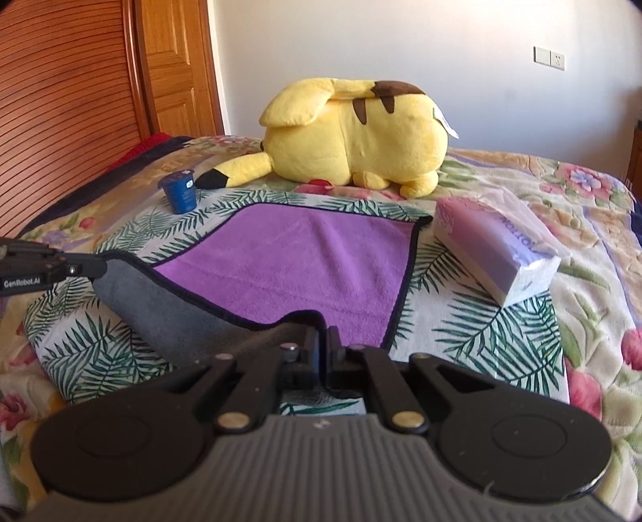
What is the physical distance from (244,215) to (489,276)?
355mm

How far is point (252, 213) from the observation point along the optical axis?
1.497ft

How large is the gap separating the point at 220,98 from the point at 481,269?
76.04 inches

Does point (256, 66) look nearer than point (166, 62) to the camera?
No

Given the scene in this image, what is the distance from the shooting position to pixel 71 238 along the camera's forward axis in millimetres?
458

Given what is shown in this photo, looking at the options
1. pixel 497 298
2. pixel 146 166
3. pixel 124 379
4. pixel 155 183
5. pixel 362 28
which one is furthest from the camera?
pixel 362 28

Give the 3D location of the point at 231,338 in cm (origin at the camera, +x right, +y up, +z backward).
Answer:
(-6.0, -4.9, -18.5)

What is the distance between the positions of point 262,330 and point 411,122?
45.6 cm

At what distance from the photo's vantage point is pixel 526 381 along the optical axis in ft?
0.642

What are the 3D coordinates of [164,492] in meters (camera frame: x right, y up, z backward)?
(-0.026, -0.038, -0.032)

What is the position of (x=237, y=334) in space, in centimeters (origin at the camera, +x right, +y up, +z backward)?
(-5.5, -4.6, -18.4)

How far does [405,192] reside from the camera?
545mm

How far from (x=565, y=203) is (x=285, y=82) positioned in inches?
61.34

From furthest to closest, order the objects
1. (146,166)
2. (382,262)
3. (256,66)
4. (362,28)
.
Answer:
(256,66) > (362,28) > (146,166) > (382,262)

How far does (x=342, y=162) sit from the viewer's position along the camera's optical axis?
54.7 cm

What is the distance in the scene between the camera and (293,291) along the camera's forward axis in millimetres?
303

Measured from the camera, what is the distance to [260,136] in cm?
177.9

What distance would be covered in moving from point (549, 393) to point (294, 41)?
70.44 inches

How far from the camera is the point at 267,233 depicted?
15.76 inches

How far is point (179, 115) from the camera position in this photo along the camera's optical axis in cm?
142.2

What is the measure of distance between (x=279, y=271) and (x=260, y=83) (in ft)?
5.480

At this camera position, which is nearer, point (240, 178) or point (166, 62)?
point (240, 178)

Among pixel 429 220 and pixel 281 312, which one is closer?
pixel 281 312
